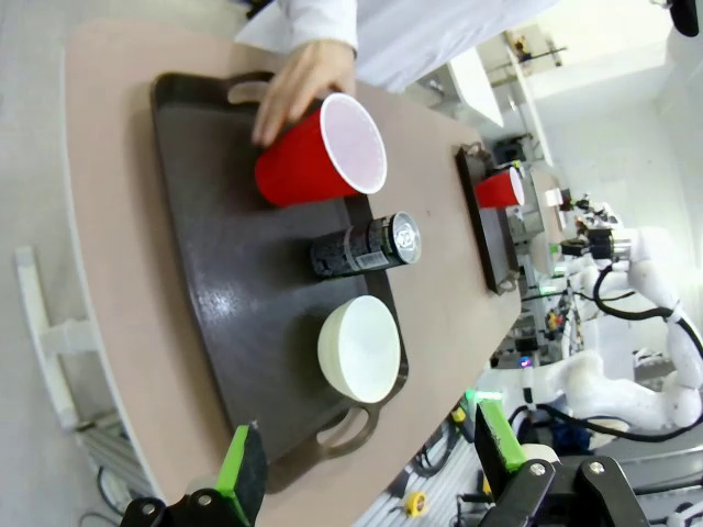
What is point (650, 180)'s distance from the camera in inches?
147.18

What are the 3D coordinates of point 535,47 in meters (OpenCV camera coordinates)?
(2.019, -2.431, 3.568)

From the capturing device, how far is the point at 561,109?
3908 mm

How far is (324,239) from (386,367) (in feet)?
0.513

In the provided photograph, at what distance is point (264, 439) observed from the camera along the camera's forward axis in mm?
343

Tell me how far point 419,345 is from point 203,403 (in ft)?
1.270

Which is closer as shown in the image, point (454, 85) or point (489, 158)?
point (489, 158)

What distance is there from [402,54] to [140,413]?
0.652 m

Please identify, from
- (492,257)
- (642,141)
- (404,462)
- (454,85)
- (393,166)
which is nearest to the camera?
(404,462)

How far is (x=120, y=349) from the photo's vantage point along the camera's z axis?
0.837 feet

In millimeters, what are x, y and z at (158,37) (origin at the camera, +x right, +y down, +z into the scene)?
(-191, -230, 315)

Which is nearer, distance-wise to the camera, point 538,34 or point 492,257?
point 492,257

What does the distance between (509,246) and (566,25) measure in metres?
3.739

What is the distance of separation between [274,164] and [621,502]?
365mm

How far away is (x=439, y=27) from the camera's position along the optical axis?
56.5cm

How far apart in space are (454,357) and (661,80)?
4.524 metres

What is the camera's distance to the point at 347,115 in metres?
0.364

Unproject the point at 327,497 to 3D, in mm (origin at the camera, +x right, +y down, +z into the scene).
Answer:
(-26, 255, 395)

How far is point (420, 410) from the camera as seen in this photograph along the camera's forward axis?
586mm

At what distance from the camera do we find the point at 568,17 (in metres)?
3.205

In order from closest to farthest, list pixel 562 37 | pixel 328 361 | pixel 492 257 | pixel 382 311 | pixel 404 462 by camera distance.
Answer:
pixel 328 361
pixel 382 311
pixel 404 462
pixel 492 257
pixel 562 37

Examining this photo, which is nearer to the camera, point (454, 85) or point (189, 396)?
point (189, 396)

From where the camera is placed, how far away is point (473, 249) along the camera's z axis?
0.917m
